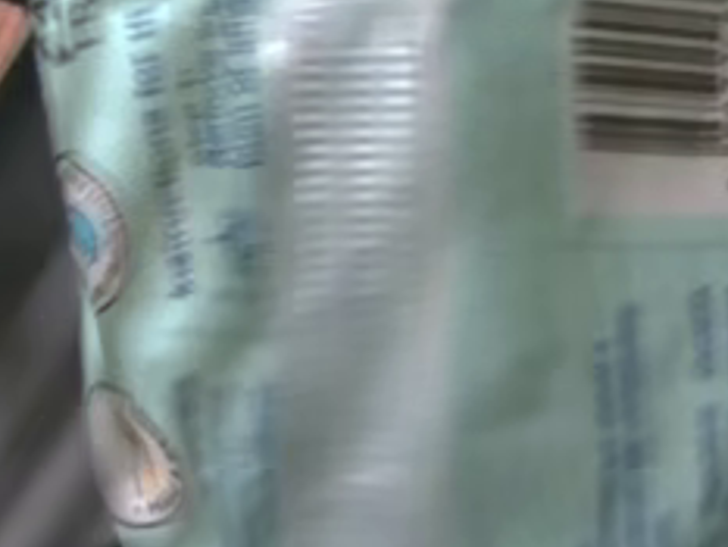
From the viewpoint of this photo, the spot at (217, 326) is 8.1 centimetres away.
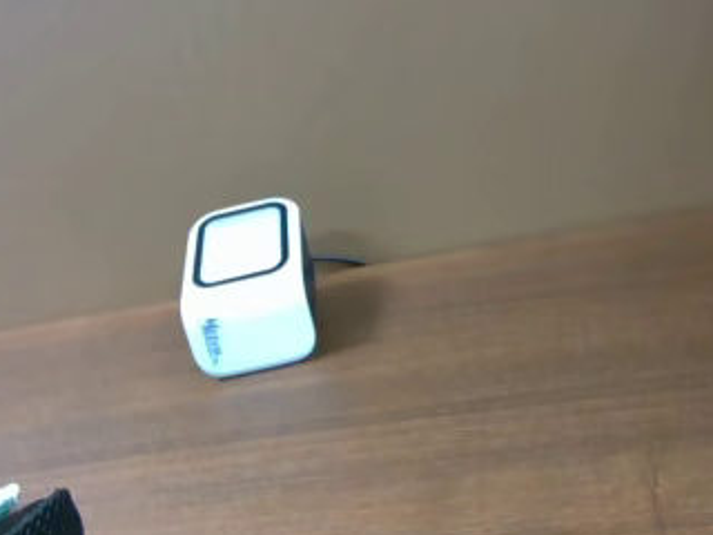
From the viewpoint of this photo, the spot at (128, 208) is 66.0 centimetres away.
